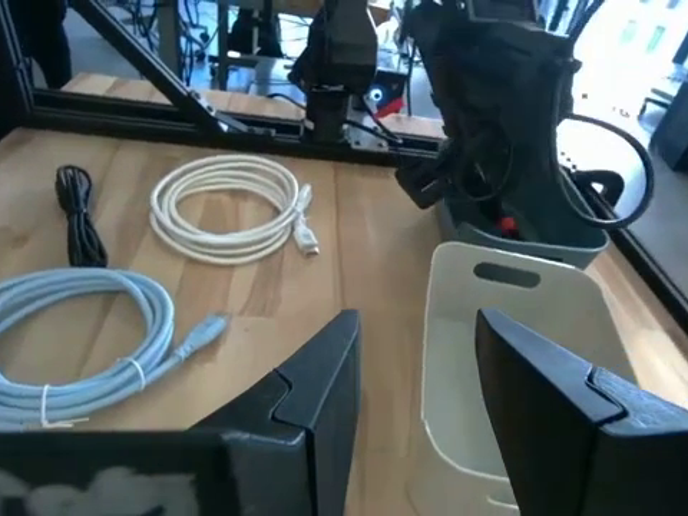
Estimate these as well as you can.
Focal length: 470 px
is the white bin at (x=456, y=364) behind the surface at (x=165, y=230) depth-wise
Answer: Nope.
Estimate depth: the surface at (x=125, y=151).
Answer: 57.5 centimeters.
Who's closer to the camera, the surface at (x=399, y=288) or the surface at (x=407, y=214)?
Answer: The surface at (x=399, y=288).
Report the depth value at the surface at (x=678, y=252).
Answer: 216.9 centimeters.
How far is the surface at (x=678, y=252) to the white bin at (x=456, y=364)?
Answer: 238.4 centimeters.
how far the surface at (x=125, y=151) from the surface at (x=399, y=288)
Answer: 37.2 centimeters.
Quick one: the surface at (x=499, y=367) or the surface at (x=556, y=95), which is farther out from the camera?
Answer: The surface at (x=556, y=95).
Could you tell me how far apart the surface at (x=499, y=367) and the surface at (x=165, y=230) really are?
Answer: 41.2 centimeters.
